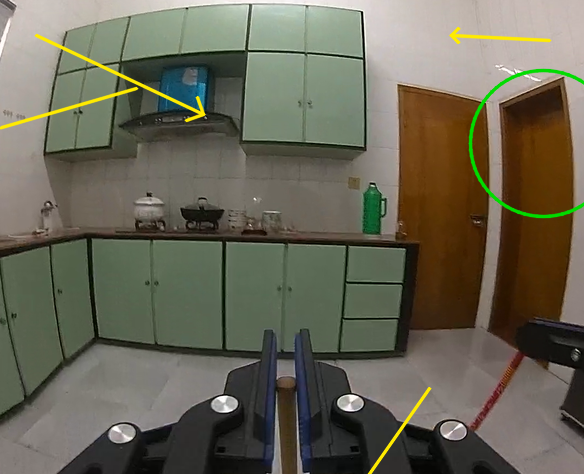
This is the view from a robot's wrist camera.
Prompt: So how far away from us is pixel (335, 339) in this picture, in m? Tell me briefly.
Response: Maybe 2.03 m.

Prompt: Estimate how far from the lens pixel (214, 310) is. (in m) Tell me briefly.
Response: It's roughly 1.99 m from the lens.

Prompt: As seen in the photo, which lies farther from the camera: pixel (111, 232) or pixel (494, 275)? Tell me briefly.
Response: Pixel (494, 275) is further.

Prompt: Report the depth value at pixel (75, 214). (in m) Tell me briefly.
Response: The depth is 2.42 m.

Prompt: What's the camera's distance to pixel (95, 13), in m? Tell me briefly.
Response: I'd estimate 2.17 m.

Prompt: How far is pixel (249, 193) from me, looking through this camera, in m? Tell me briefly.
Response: 2.48 m or so.

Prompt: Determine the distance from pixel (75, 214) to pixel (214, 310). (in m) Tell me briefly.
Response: roughly 1.59 m

